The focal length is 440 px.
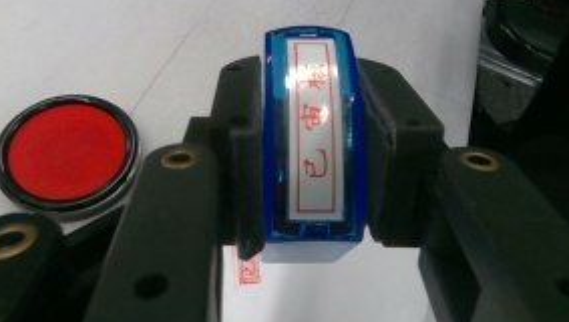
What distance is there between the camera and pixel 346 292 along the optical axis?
221 millimetres

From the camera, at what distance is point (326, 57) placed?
104 millimetres

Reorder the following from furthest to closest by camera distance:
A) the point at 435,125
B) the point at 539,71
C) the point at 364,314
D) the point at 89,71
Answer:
the point at 539,71
the point at 89,71
the point at 364,314
the point at 435,125

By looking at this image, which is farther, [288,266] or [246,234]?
[288,266]

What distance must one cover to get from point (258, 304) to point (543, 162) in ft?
0.763

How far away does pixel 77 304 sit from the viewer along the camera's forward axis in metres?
0.064

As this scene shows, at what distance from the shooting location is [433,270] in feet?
0.275

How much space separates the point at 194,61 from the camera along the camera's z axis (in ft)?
0.901

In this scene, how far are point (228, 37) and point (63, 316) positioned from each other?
0.253 metres

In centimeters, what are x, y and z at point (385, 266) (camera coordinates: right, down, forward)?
(5.3, 5.5, 23.3)

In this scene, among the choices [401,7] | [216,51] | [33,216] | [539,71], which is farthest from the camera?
[539,71]

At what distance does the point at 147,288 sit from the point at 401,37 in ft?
1.027

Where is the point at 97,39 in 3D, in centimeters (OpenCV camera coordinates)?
(-11.8, -7.7, 26.8)

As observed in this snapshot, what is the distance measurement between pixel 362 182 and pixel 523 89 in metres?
1.219

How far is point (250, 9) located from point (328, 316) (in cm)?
21.3

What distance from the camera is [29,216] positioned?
0.064 m

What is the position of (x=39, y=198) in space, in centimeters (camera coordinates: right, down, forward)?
(-11.4, 1.7, 19.9)

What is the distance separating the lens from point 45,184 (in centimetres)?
20.4

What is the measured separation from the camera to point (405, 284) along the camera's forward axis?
0.755 ft

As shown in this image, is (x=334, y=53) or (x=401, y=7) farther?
(x=401, y=7)

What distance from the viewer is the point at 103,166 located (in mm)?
214

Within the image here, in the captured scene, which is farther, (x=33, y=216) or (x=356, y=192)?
(x=356, y=192)
